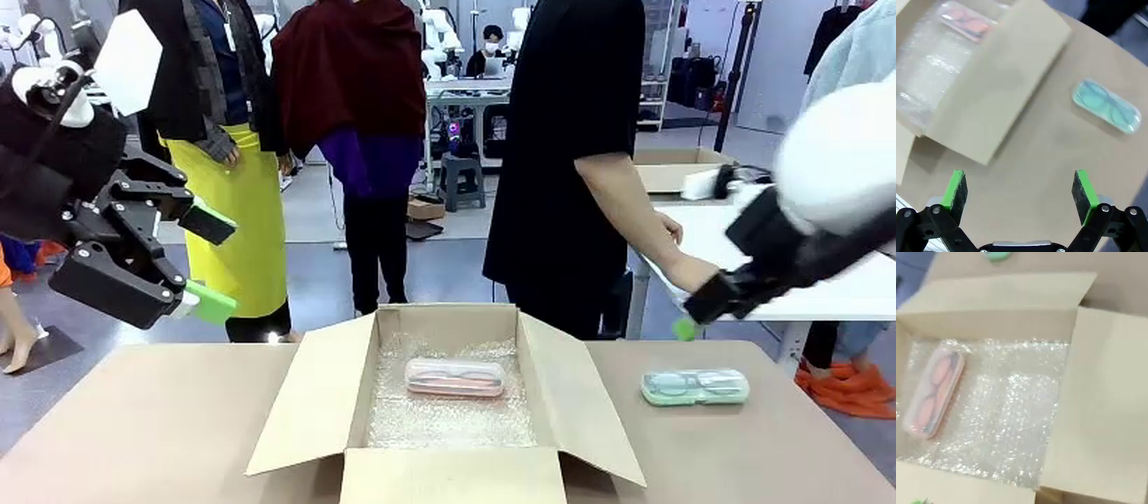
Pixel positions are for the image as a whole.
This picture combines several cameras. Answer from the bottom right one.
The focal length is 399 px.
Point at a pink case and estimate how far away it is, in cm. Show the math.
Location: (935, 391)
Edge pixels: (915, 436), (953, 349)
Size in the image = sqrt((953 - 915)**2 + (436 - 349)**2) = 95 px
Real size ~ 16.0 cm
Distance = focal length * real size / size in the image = 399 * 16.0 / 95 = 67.2 cm
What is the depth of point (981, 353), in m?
0.68
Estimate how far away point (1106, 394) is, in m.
0.48
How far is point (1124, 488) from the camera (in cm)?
43.6
